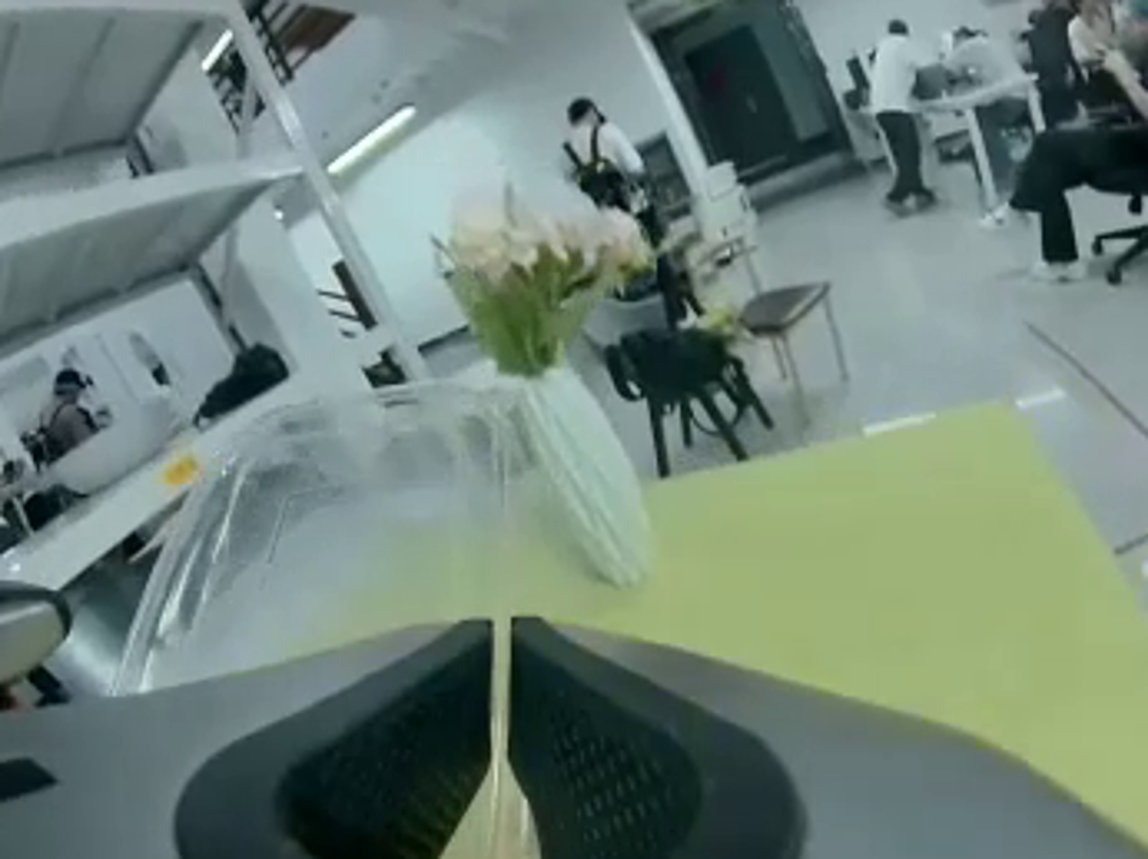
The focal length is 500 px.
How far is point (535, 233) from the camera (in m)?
0.335
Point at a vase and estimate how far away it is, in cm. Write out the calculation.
Position in the image: (598, 499)
Edges: (553, 493), (629, 460)
Size in pixels = √((629 − 553)² + (493 − 460)²) = 83 px
Physical size ≈ 6.9 cm
Distance = focal length × physical size / size in pixels = 500 × 6.9 / 83 = 41.6 cm
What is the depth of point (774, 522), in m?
0.418
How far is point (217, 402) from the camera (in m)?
0.973
